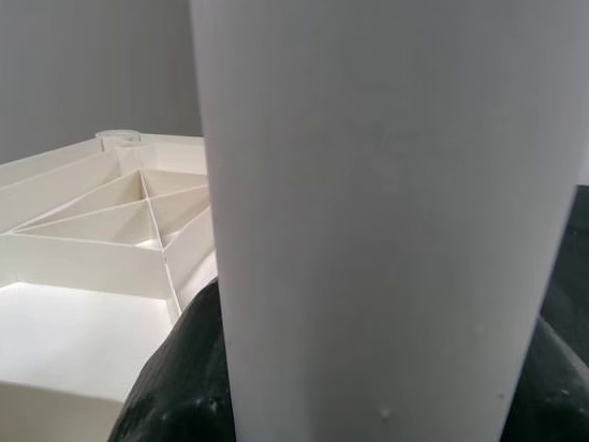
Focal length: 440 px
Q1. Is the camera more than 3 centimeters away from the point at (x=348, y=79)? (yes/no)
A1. Yes

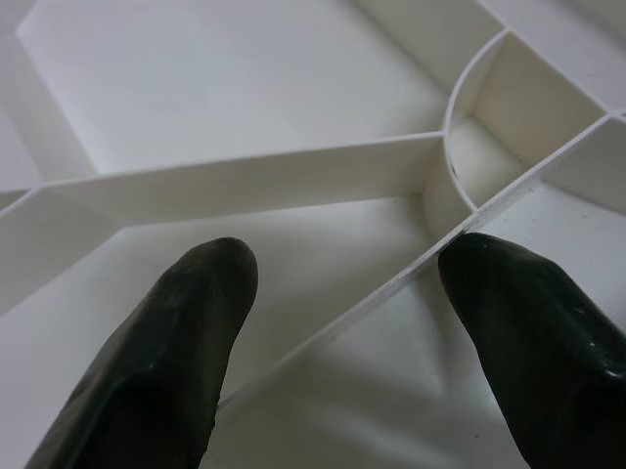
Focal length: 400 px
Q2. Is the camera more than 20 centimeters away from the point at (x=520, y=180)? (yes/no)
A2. No

